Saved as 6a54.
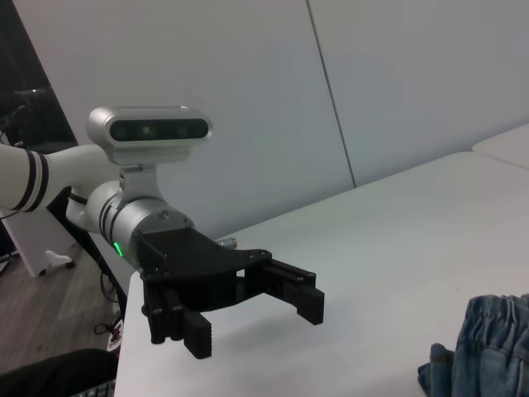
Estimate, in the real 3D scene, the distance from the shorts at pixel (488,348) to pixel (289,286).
15.3 centimeters

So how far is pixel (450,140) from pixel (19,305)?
220.7 centimeters

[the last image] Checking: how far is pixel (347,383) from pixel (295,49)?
50.8 centimeters

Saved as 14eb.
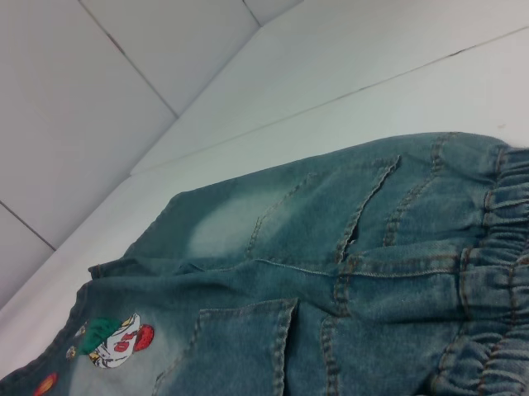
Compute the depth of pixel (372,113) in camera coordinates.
52.1 centimeters

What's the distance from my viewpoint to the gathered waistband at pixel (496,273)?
25.5 centimeters

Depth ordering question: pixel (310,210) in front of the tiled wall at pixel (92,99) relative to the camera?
yes

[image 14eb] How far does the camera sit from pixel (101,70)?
101.1 centimeters

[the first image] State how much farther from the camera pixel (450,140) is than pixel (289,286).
49.7 centimeters

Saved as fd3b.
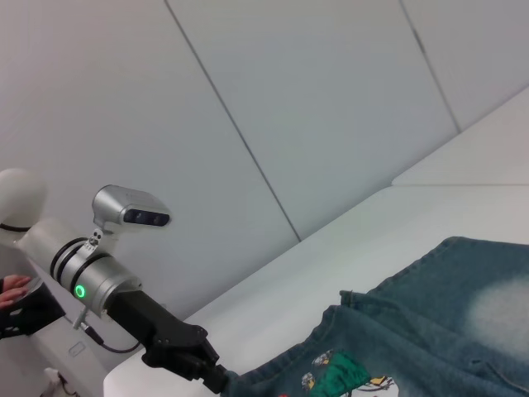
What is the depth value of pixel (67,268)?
55.9 centimeters

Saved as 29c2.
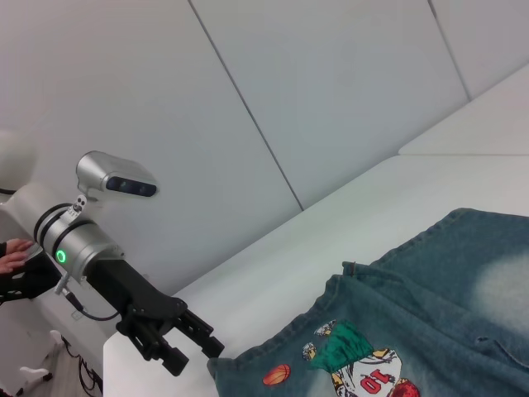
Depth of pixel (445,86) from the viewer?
95.4 centimeters

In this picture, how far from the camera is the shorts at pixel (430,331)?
38.4 centimeters

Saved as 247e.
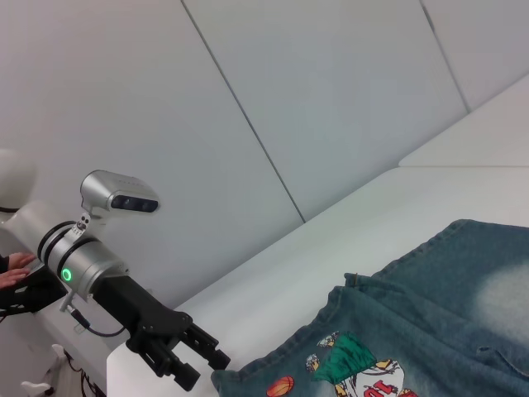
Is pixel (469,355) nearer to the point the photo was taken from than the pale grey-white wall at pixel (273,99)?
yes

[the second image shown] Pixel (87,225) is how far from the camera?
91.8 centimeters

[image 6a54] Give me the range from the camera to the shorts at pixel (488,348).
37.2 centimeters

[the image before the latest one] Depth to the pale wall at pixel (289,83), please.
86.0 centimeters

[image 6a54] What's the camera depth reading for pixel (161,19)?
71.4 centimeters

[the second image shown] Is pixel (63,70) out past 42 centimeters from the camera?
yes

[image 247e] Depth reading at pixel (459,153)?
81.9 centimeters

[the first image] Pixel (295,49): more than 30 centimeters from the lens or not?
yes

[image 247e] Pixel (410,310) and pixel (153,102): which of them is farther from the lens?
pixel (153,102)

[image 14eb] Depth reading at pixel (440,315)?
25.9 centimeters

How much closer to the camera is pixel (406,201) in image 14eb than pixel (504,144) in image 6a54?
47.6 centimeters

